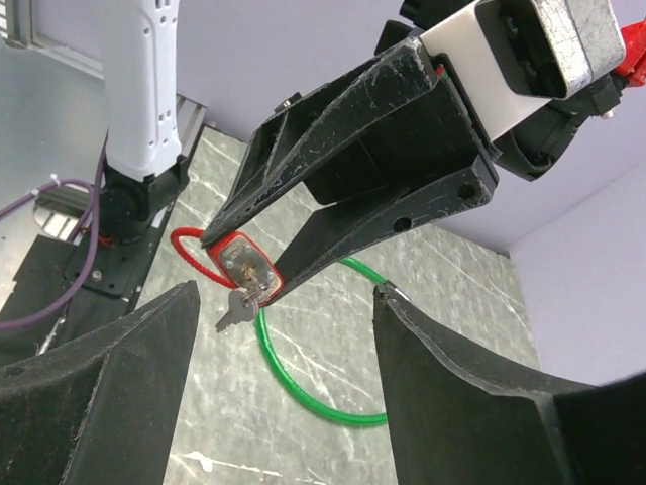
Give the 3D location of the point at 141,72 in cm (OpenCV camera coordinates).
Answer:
(-15.4, -14.4, 36.1)

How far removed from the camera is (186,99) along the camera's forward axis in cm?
74.7

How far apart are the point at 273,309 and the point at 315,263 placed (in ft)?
1.386

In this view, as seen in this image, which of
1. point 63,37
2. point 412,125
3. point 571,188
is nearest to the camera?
point 412,125

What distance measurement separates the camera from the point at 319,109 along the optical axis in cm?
21.1

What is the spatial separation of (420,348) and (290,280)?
0.391ft

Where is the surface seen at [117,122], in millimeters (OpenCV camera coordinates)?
(-196, -114, 404)

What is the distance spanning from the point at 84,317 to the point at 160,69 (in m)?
0.294

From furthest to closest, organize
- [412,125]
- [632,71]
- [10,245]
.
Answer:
[10,245]
[412,125]
[632,71]

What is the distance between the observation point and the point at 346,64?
2.226 ft

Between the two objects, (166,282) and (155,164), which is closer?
(155,164)

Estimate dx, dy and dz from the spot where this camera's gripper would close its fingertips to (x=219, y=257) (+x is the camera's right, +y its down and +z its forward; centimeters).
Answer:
(-3.1, -1.2, 3.8)

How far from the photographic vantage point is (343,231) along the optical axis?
0.700 ft

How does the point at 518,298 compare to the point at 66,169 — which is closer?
the point at 66,169

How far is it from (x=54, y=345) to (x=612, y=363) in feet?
2.627

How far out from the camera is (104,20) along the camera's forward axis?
33.5 centimetres

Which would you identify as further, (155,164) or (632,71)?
(155,164)

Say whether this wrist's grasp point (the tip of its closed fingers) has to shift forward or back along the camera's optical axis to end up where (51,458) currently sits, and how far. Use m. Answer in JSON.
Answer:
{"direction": "back", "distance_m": 0.087}

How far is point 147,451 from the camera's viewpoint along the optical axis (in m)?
0.100

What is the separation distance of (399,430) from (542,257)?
3.003ft

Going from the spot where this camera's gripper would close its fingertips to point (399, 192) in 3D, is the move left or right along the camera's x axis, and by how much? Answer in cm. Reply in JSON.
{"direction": "right", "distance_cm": 5.0}

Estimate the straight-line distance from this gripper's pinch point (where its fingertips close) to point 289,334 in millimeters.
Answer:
472

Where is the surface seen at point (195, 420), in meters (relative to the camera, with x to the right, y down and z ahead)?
(-0.145, 0.201, 0.487)

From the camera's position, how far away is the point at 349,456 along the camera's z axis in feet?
1.823

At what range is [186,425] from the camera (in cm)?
48.0

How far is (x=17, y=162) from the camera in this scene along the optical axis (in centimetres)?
53.9

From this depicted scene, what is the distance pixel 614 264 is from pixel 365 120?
76.6cm
